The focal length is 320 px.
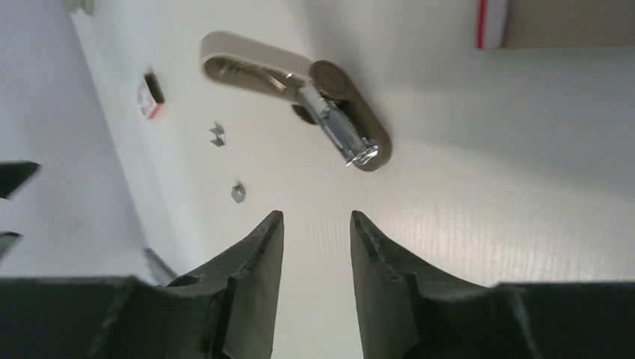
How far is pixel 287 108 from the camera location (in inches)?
9.02

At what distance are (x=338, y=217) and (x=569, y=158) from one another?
138 mm

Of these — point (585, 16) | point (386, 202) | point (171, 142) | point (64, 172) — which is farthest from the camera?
point (64, 172)

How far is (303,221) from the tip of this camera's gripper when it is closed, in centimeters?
11.2

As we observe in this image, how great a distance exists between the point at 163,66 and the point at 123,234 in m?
0.578

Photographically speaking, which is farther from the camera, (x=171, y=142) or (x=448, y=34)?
(x=171, y=142)

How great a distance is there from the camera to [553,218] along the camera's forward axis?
130 millimetres

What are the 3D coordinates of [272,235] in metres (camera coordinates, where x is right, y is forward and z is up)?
(-0.016, 0.110, -0.019)

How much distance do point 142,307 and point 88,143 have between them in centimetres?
82.2

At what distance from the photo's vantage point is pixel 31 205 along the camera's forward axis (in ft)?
2.117

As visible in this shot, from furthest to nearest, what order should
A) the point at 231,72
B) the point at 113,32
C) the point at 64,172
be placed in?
the point at 64,172 → the point at 113,32 → the point at 231,72

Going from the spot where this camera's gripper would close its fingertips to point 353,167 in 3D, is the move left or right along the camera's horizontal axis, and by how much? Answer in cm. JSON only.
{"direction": "right", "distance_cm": 2.3}

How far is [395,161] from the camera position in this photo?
177mm

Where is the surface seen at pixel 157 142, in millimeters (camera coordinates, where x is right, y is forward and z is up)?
(-234, 460, 54)

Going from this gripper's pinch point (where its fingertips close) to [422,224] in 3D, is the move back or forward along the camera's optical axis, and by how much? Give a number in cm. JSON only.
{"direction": "forward", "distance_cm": 2.8}

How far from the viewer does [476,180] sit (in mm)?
148

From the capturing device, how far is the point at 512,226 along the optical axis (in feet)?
0.469

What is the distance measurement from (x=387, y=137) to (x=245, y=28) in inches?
5.51

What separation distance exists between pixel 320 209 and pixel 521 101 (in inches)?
5.80

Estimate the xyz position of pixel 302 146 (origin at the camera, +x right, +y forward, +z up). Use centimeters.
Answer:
(-1.3, 23.0, 2.3)

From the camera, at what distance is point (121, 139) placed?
1.998ft

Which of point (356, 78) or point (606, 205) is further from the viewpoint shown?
point (356, 78)

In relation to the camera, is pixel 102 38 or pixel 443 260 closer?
pixel 443 260

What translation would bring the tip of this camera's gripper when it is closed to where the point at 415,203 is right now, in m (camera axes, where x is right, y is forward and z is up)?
(0.054, 0.027, 0.004)

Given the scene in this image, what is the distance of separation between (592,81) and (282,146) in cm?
18.4

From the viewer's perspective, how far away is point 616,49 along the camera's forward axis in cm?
10.2

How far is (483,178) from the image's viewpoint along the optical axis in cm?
14.6
